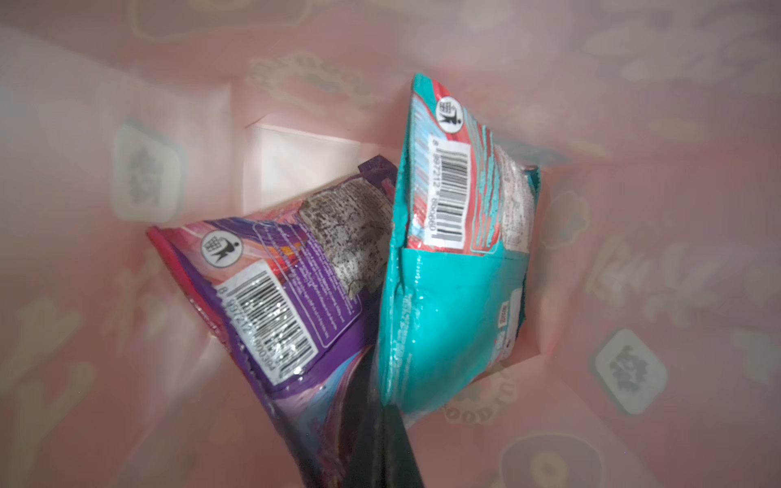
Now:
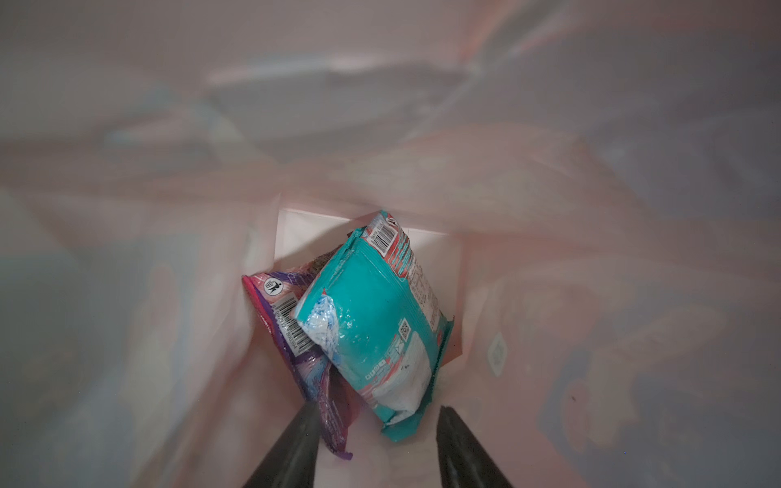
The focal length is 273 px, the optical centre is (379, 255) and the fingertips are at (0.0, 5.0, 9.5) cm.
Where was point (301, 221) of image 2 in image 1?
[286, 147]
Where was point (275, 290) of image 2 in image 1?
[227, 257]
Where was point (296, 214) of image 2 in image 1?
[276, 133]
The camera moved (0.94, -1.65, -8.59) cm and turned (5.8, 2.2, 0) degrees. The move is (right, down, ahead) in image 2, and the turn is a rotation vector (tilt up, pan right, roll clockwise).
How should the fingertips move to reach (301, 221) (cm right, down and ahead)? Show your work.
Match in image 1: (286, 147)
Lens distortion: small
Without the rotation = (286, 147) rotated by (-5.8, -2.2, 0) degrees = (278, 177)
Disparity in y = 177 - 221 = -44 px
Pixels from centre = 177 - 255 = -78 px
Depth = (focal length * move down - pixels from centre * move ahead) / disparity = (273 * (-1.65) - (-78) * (-8.59)) / (-44) = (-450.45 - 670.02) / (-44) = -1120.47 / (-44) = 25.5 cm
Right of the camera ~ -7.4 cm
Down from the camera ~ -3.0 cm
Offset = (right, down, depth) - fingertips = (-7.4, -3.0, 25.5) - (0.0, 5.0, 9.5) = (-7.4, -8.0, 16.0) cm
If I closed now, would that point be between the fingertips? no
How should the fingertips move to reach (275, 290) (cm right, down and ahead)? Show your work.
Match in image 1: (227, 257)
Lens distortion: small
Without the rotation = (227, 257) rotated by (-5.8, -2.2, 0) degrees = (212, 285)
Disparity in x = 212 - 275 = -63 px
Pixels from centre = 212 - 379 = -167 px
Depth = (focal length * move right - pixels from centre * move ahead) / disparity = (273 * 0.94 - (-167) * (-8.59)) / (-63) = (256.62 - 1434.53) / (-63) = -1177.91 / (-63) = 18.7 cm
Right of the camera ~ -7.1 cm
Down from the camera ~ 2.2 cm
Offset = (right, down, depth) - fingertips = (-7.1, 2.2, 18.7) - (0.0, 5.0, 9.5) = (-7.1, -2.8, 9.2) cm
If I closed now, would that point be between the fingertips? no
